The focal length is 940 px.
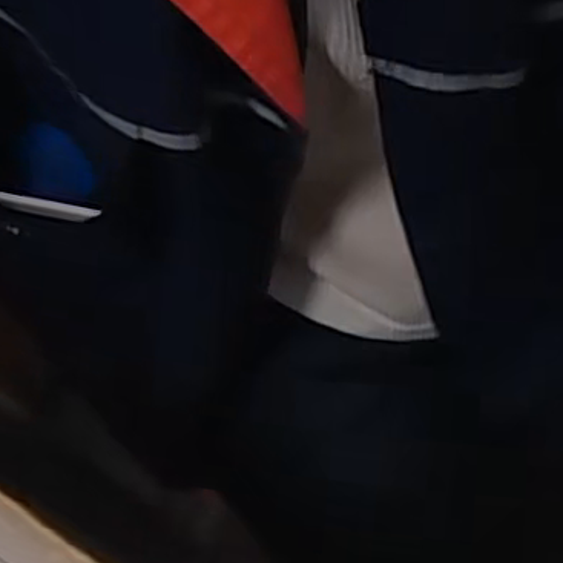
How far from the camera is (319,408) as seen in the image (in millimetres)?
490

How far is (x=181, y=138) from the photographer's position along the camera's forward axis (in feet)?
0.955

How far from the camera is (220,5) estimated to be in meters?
0.251

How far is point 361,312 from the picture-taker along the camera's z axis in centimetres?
47.1

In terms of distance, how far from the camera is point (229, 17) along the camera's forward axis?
10.02 inches

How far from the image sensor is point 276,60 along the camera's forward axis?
0.270 metres
